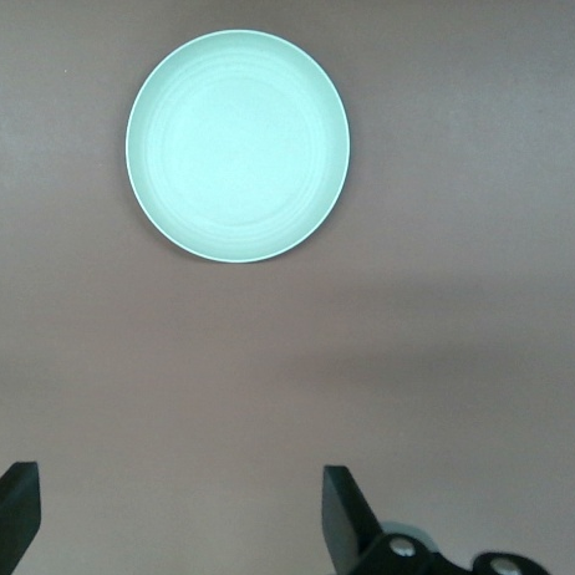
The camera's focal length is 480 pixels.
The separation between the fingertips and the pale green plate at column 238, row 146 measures 40.7 cm.
